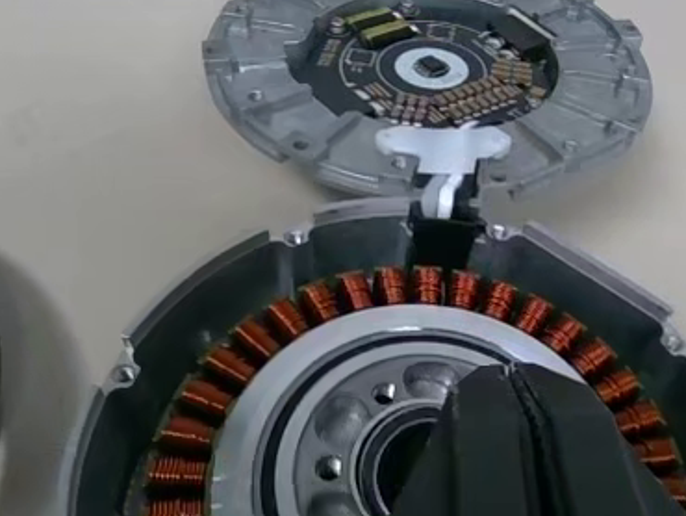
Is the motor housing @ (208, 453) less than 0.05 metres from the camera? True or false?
false

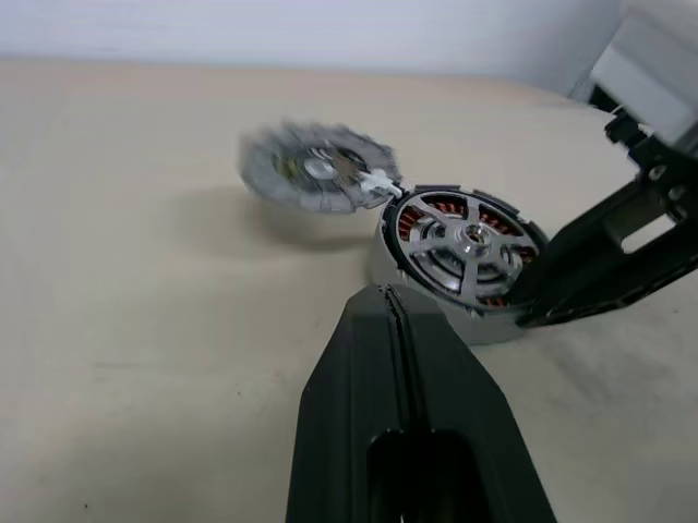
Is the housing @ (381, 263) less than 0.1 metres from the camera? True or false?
false

